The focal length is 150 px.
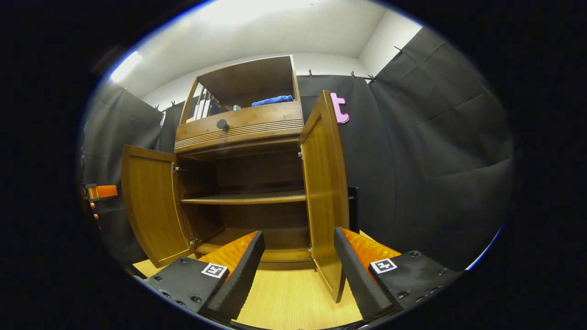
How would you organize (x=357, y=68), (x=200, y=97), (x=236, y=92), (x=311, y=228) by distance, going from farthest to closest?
(x=357, y=68) > (x=236, y=92) > (x=200, y=97) > (x=311, y=228)

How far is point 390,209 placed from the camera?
846 mm

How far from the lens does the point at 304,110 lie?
98.7cm

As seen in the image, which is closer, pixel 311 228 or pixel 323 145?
pixel 323 145

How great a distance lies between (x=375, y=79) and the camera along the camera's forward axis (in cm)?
95.2

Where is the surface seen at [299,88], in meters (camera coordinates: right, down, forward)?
(0.036, -0.731, 1.019)

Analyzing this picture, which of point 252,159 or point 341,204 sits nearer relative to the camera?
point 341,204

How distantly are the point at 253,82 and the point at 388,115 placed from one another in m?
1.020

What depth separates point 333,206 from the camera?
0.754 ft

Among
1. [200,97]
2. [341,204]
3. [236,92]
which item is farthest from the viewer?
[236,92]

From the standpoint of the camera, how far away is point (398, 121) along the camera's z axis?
81.0 centimetres

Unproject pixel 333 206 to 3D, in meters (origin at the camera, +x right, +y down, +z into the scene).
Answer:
(0.065, 0.072, 0.230)

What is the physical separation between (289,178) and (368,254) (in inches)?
28.44

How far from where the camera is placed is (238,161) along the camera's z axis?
827 mm

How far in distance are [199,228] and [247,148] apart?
525 millimetres

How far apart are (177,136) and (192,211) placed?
404mm

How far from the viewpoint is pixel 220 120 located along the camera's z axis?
1.515 ft

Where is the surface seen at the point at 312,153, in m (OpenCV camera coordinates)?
(0.044, -0.043, 0.361)

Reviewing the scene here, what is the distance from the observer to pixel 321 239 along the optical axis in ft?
1.093

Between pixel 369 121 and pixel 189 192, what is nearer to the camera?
pixel 189 192

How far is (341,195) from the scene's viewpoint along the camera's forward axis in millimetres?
195

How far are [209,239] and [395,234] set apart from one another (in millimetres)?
1216

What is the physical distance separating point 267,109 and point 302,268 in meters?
0.757
